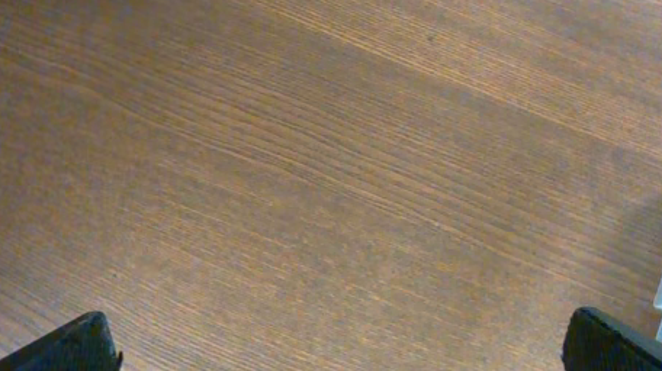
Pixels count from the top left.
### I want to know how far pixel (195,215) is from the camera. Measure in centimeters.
31.7 centimeters

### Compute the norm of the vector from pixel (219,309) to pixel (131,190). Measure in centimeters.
10.0 centimeters

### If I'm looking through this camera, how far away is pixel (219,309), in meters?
0.307 meters

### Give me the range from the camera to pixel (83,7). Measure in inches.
13.6 inches

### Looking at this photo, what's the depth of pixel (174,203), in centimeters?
31.9 centimeters

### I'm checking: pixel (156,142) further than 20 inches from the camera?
No

